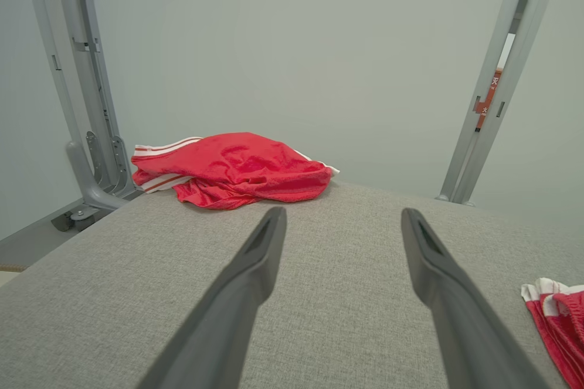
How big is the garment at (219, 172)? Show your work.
Physical span ≈ 26.1 cm
Edges: (134, 182), (317, 161)
Span in the image = sqrt((317 - 134)^2 + (182 - 161)^2) = 184 px
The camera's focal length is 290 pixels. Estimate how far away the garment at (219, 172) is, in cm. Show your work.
Distance = focal length * physical span / span in the image = 290 * 26.1 / 184 = 41.1 cm
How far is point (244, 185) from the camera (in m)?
0.383
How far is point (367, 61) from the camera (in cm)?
65.4
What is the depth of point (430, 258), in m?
0.082
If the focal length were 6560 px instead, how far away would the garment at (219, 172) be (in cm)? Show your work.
Distance = focal length * physical span / span in the image = 6560 * 26.1 / 184 = 930.5 cm
